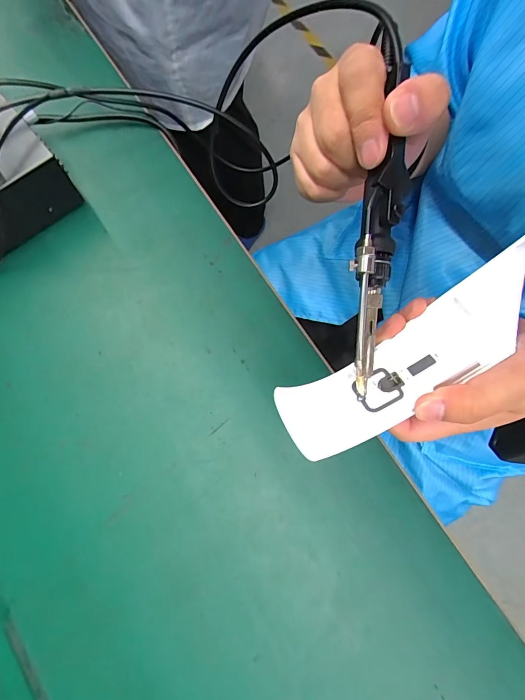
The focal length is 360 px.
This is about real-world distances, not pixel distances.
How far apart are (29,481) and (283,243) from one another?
43.7cm

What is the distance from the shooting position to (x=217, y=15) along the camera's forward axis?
51.0cm

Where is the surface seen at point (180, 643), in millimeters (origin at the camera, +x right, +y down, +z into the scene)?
(-67, 240, 298)

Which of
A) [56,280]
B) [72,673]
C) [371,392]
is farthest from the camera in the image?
[56,280]

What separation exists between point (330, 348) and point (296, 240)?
17.1cm

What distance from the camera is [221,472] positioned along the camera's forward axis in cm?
33.1

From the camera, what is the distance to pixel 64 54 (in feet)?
1.441

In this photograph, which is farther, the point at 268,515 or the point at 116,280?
the point at 116,280

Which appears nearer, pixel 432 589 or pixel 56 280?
pixel 432 589

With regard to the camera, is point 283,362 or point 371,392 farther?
point 283,362

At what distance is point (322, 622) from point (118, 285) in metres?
0.360

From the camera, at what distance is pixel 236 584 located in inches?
12.33

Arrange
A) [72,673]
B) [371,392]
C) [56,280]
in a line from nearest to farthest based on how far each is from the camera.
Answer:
1. [371,392]
2. [72,673]
3. [56,280]

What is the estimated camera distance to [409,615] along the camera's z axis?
12.25 inches

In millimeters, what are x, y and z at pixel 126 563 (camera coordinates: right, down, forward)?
(-114, 179, 306)

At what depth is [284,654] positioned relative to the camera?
30.4 centimetres

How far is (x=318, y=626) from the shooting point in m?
0.308

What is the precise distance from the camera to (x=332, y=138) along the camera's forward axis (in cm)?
20.8

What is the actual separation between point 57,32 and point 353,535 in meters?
0.652

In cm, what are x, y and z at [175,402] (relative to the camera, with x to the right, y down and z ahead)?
(-8.3, 5.0, 34.6)

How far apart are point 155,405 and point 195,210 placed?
0.213 m

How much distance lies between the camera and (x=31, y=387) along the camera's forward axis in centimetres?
34.0

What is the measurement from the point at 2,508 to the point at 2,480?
0.077 feet
